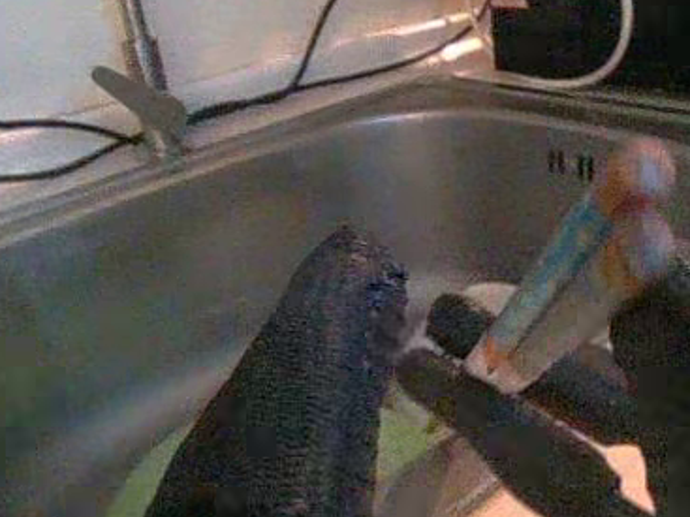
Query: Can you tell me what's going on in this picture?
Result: Dark gripper fingers reach into a metal sink near a long blue and pale item with pinkish ends, with something green lying below and dark cables running behind the sink.
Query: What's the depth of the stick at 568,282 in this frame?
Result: 0.090 m
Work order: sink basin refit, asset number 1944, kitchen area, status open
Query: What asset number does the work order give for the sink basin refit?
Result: The asset number on the work order is 1944.
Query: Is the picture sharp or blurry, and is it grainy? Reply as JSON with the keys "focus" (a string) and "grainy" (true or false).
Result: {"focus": "blurry", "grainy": true}
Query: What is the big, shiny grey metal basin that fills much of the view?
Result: A sink
